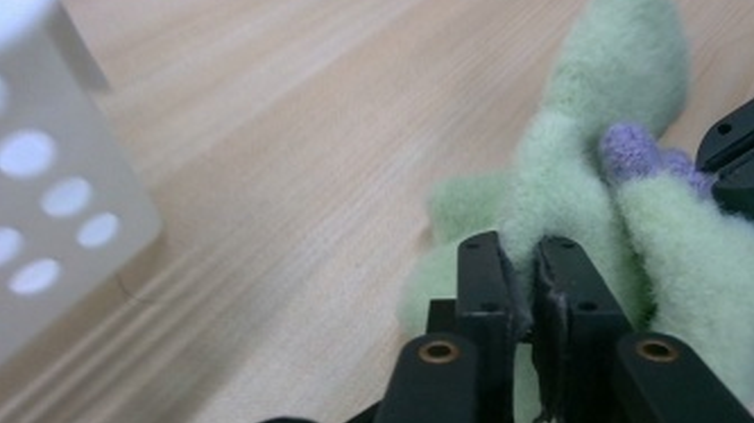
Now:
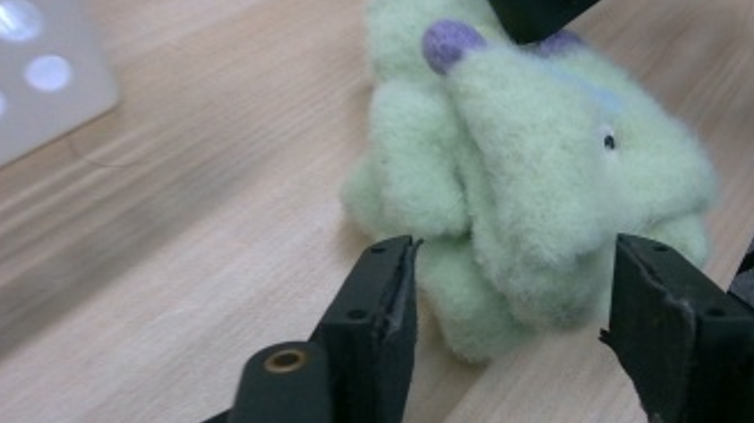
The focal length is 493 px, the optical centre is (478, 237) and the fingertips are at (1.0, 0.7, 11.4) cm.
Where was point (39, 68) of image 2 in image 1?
[89, 230]
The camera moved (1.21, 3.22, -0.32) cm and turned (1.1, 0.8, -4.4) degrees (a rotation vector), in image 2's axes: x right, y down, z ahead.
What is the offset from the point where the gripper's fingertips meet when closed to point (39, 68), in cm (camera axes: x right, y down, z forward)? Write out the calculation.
Same point in image 1: (89, 230)
Lens distortion: small
With the camera's turn undone = (89, 230) rotated by (-1.1, -0.8, 4.4) degrees = (79, 209)
Shift in y = 209 − 68 = 141 px
Pixels from centre = 209 − 237 = -28 px
Depth = (focal length × move down − pixels from centre × move ahead) / shift = (493 × 3.22 − (-28) × (-0.32)) / 141 = (1587.46 − 8.96) / 141 = 1578.5 / 141 = 11.2 cm
Right of the camera = (x − centre x) × depth / focal length = (39 − 478) × 11.2 / 493 = -10.0 cm
Down from the camera = (y − centre y) × depth / focal length = (68 − 237) × 11.2 / 493 = -3.8 cm
From the fingertips = (right, down, depth) − fingertips = (-10.0, -3.8, 11.2) − (1.0, 0.7, 11.4) = (-11.0, -4.5, -0.2) cm
Between the fingers? no
